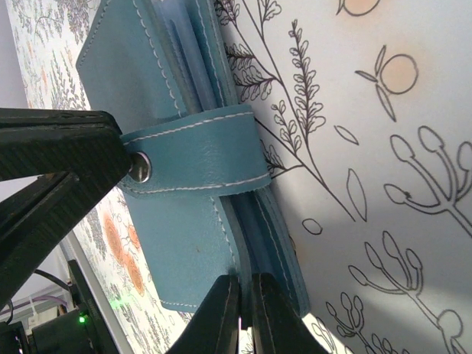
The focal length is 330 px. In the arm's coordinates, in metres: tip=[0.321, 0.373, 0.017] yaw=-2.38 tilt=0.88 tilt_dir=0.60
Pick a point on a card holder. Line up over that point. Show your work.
Card holder: at (207, 219)
Where the gripper would land: (276, 276)
Error right in the image: about -0.008 m
Error up in the image: about 0.022 m
Image right, in the arm's axes = (cos(yaw), sin(yaw)) = (cos(-2.38), sin(-2.38)) = (-0.724, -0.690)
Image up, in the arm's axes = (-sin(yaw), cos(yaw)) = (0.690, -0.724)
Move = error right * image right + error up * image up = -0.008 * (-0.724, -0.690) + 0.022 * (0.690, -0.724) = (0.021, -0.010) m
Target = tip + move = (0.321, 0.373) + (0.021, -0.010) = (0.342, 0.363) m
Distance to move = sqrt(0.021^2 + (-0.010)^2) = 0.023 m
Lined up to begin with (within 0.02 m)? 0.023 >= 0.02, so no
